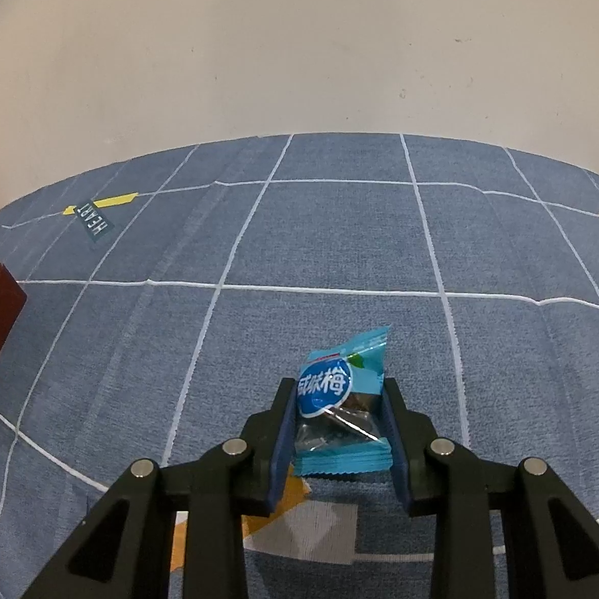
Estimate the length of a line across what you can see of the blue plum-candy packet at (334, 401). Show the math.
Actual span ~ 2.8 cm
Edges: (297, 402), (379, 400)
Span in pixels = sqrt((379 - 297)**2 + (402 - 400)**2) = 82 px
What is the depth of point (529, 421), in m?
0.112
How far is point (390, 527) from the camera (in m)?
0.091
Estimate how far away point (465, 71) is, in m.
0.247
